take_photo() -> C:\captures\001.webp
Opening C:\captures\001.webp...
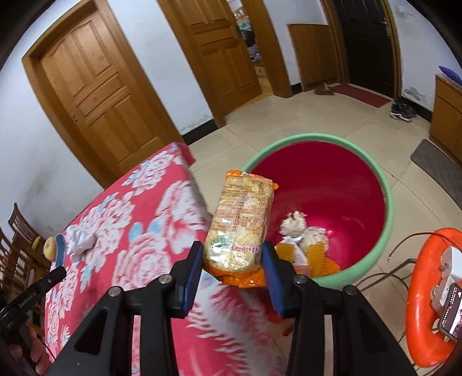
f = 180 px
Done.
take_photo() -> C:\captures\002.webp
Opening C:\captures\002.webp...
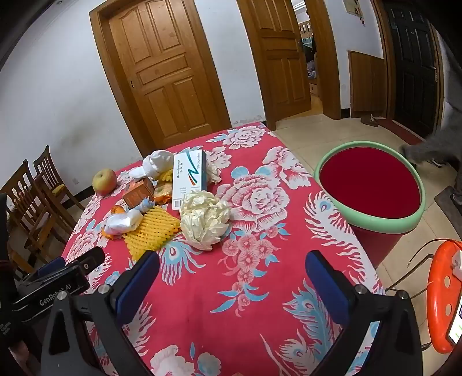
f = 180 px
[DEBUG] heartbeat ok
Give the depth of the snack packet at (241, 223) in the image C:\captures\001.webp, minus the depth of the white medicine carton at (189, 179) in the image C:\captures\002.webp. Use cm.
-12.7 cm

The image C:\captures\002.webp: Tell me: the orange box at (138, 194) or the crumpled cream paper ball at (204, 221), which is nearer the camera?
the crumpled cream paper ball

